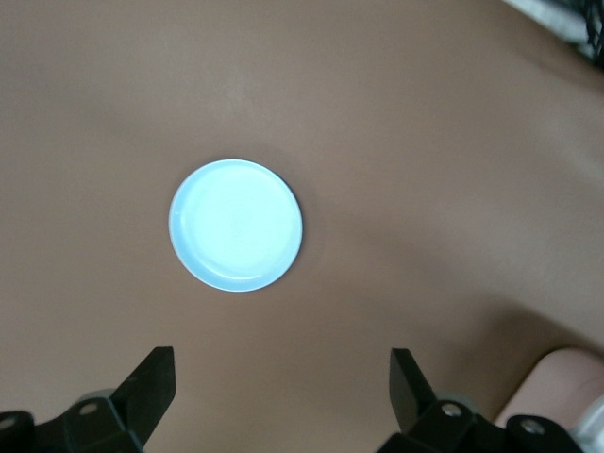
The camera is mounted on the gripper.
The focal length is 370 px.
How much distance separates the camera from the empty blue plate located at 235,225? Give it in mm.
517 mm
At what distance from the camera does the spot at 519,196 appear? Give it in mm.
489 mm
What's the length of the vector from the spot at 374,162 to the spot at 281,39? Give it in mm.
203 mm
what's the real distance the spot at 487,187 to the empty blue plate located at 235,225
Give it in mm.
349 mm
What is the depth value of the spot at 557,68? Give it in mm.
459 mm
